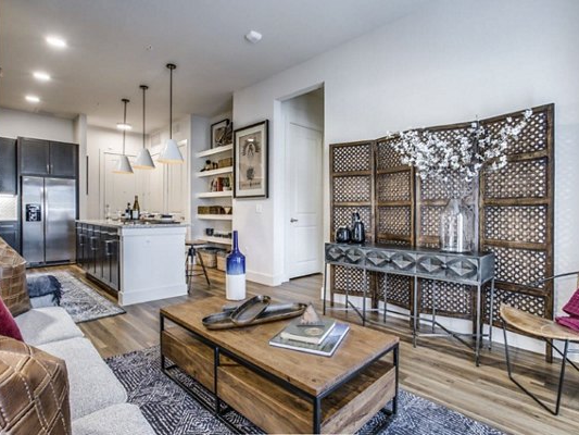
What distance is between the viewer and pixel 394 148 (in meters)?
3.28

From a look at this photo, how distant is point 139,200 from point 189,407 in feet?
23.2

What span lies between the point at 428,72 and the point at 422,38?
0.34 m

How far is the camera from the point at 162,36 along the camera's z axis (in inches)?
144

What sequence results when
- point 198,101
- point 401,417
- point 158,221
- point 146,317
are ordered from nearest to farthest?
point 401,417
point 146,317
point 158,221
point 198,101

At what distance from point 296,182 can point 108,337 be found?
10.7 feet

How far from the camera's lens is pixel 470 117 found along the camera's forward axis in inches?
114

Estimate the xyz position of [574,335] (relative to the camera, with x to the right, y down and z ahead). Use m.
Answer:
(1.54, 0.64, 1.82)

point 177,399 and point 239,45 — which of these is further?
point 239,45

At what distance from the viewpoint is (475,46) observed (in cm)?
286

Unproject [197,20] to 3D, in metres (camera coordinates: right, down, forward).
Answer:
(-0.94, -2.00, 3.37)

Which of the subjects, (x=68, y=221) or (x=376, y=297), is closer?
(x=376, y=297)

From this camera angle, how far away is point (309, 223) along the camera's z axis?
5395 millimetres

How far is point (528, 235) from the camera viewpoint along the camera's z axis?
99.2 inches

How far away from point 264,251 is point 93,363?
3574 millimetres

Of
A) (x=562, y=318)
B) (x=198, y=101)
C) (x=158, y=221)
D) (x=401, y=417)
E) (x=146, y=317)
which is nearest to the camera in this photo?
(x=401, y=417)

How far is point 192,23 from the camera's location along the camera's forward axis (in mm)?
3428

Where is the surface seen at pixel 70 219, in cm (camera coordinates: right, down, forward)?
(-425, 3, 639)

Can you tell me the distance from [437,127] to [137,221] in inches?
154

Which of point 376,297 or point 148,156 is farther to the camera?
point 148,156

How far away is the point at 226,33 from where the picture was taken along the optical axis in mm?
3629

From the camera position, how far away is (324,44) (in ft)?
12.7

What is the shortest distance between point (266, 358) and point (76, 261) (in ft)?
19.0
